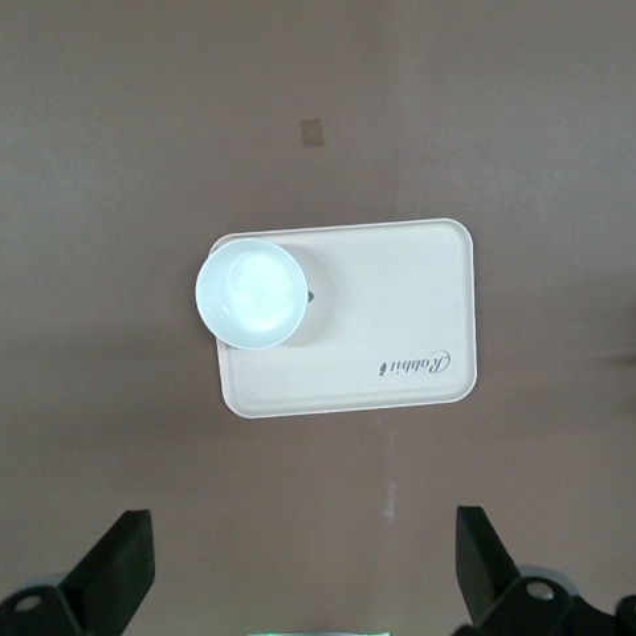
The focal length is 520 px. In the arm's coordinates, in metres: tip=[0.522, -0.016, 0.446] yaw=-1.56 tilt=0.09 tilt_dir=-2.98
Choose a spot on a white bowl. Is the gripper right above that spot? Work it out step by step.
White bowl: at (251, 292)
Going straight down, the gripper lands at: (325, 309)
Gap right in the picture ≈ -0.084 m
Gap up in the picture ≈ 0.024 m
Picture right, in the arm's axes = (cos(yaw), sin(yaw)) = (cos(-1.56), sin(-1.56)) = (0.011, -1.000)
Picture up, in the arm's axes = (-sin(yaw), cos(yaw)) = (1.000, 0.011)
Move = gap right × picture right + gap up × picture up = -0.084 × (0.011, -1.000) + 0.024 × (1.000, 0.011) = (0.023, 0.084) m
Goal = tip + move = (0.522, -0.016) + (0.023, 0.084) = (0.545, 0.068) m
Distance to move = √(0.023² + 0.084²) = 0.087 m
Lined up (within 0.02 m)? 0.087 ≥ 0.02, so no
